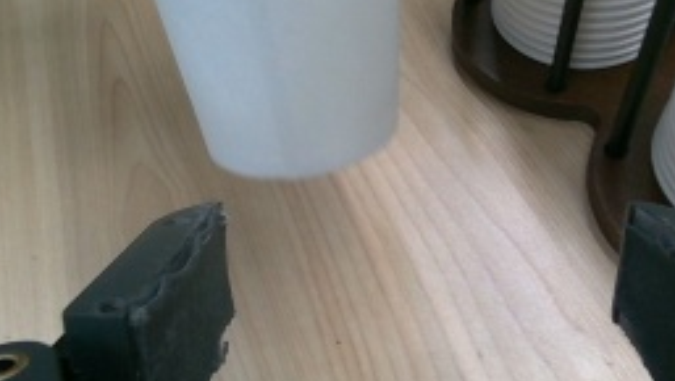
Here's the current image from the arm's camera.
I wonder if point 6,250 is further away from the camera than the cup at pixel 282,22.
Yes

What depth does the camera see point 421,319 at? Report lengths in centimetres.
19.6 cm

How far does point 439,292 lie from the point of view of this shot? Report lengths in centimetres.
19.9 cm

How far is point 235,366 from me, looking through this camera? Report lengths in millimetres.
199 mm

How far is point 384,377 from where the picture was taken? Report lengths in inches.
7.4 in

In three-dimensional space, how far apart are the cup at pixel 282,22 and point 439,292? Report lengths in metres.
0.117 m

